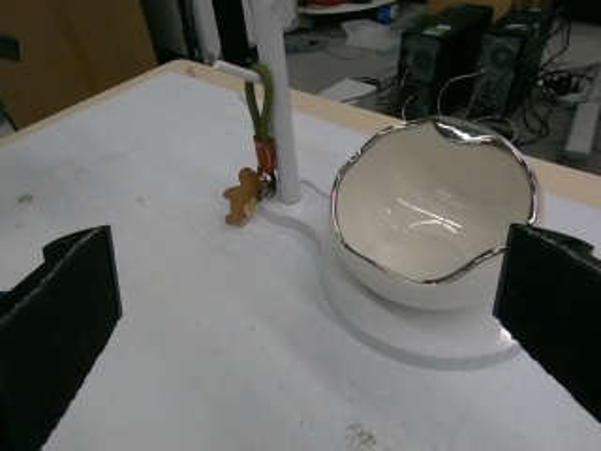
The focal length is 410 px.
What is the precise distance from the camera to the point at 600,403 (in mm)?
73

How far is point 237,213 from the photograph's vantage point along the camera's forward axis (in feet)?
1.267

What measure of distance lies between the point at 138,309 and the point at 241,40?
1388mm

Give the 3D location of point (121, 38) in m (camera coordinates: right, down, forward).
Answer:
(-0.840, -0.877, 1.833)

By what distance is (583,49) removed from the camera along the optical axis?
7.057ft

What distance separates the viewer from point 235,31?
1.462m

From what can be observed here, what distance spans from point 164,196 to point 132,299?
0.143m

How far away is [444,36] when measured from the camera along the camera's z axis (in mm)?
1521

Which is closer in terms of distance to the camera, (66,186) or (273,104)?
(273,104)

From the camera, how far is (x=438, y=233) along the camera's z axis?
322 mm

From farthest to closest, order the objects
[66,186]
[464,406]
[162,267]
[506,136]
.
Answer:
[506,136] → [66,186] → [162,267] → [464,406]

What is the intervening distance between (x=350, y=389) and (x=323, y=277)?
87mm

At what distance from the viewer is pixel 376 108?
1.870 metres

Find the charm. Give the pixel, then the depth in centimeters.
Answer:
[241, 205], 38.6 centimeters

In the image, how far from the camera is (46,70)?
168.9 cm

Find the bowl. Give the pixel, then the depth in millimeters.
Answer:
(429, 213), 325 millimeters

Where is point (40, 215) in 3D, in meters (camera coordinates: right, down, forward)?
(-0.296, -0.012, 0.438)

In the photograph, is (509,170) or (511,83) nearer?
(509,170)

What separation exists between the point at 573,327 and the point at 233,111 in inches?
21.94
